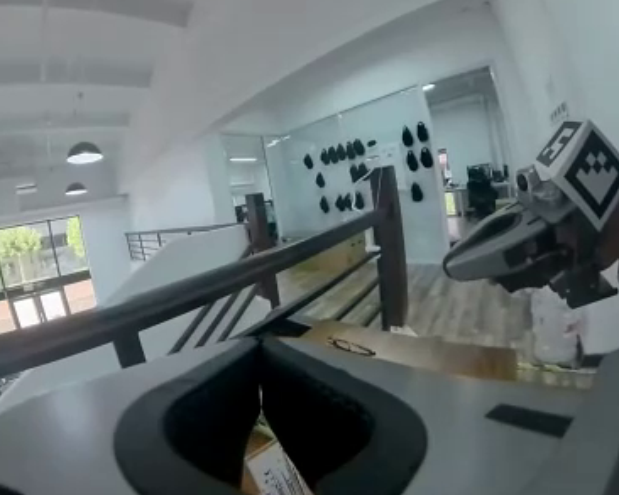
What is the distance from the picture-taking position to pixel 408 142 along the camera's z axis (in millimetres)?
3324

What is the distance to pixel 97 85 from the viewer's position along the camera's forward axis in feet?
8.601

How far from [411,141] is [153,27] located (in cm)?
387.9

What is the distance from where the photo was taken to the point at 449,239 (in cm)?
340.4

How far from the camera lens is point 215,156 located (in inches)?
134.05

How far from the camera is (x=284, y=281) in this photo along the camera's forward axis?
391.4 centimetres

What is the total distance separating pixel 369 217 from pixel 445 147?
5.514 meters

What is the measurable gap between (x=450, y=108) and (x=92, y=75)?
7211 mm

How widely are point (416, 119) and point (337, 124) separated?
4.087 feet

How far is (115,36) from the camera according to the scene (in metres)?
2.071

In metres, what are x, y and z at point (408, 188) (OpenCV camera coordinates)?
(1.403, -0.798, 3.524)

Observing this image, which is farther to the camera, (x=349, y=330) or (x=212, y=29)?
(x=212, y=29)

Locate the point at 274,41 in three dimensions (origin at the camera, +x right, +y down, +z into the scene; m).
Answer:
(-0.230, -1.798, 1.804)

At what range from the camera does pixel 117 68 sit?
272.1 cm

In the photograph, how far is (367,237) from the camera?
4.112 meters

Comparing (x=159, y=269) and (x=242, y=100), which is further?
(x=242, y=100)

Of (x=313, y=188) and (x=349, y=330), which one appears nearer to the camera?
(x=349, y=330)

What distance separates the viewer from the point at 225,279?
0.685 meters

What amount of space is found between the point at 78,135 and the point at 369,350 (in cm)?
648.8

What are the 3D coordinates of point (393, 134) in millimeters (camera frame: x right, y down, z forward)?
(1229, -1559, 3415)

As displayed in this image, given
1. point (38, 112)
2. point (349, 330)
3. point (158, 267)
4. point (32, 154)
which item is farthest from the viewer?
point (32, 154)

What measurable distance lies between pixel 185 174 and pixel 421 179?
3534 mm

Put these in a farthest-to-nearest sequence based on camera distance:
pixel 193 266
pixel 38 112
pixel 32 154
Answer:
pixel 32 154
pixel 38 112
pixel 193 266
